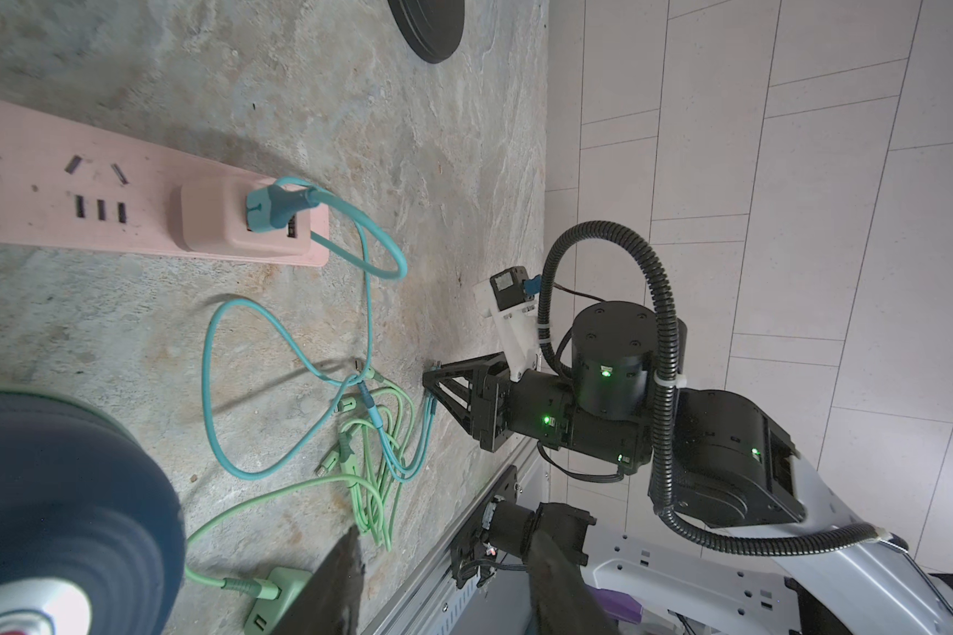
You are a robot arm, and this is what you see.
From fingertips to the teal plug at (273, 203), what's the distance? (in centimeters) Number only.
11.9
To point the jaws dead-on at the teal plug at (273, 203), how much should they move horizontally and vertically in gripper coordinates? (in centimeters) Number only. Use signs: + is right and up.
(-6.2, 6.8)
